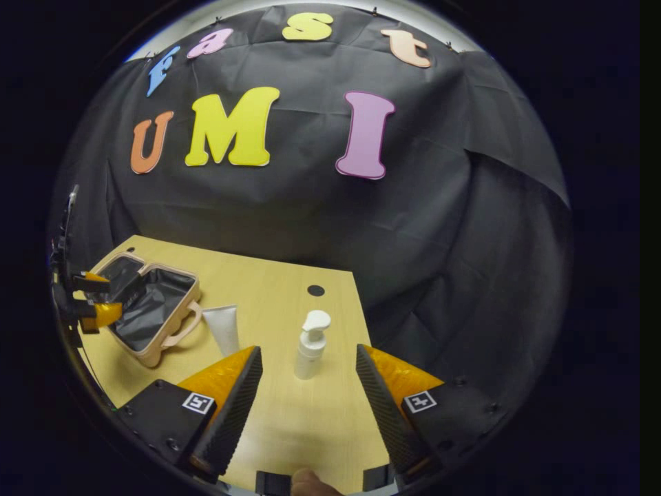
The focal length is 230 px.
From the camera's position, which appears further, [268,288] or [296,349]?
[268,288]

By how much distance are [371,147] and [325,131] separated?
0.153 metres

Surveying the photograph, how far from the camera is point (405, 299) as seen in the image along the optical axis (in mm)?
976

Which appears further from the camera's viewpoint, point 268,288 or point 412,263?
point 412,263

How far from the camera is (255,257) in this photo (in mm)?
819

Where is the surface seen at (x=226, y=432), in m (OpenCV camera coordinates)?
(-0.040, 0.083, 0.053)

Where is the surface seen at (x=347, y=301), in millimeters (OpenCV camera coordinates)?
(55, 186, 686)

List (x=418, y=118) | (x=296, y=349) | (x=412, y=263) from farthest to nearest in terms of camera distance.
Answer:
(x=412, y=263) → (x=418, y=118) → (x=296, y=349)

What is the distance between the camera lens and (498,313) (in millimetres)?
628

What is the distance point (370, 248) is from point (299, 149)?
1.521ft

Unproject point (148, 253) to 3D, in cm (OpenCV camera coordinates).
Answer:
(-70.5, 0.2, 67.2)

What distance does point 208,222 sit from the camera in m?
0.743

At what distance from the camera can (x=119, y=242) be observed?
2.331 ft

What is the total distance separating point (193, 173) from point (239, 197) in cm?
21.6

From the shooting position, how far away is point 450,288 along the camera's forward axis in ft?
2.842

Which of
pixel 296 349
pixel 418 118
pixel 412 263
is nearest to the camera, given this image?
pixel 296 349

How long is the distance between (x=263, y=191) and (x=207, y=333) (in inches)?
20.32

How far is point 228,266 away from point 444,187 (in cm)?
84.9

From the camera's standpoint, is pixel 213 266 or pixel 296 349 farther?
pixel 213 266

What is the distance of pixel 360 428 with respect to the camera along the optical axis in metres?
0.301

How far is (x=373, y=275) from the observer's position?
0.892 m

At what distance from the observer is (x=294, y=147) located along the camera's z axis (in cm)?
64.6

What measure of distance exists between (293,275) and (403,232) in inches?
17.22
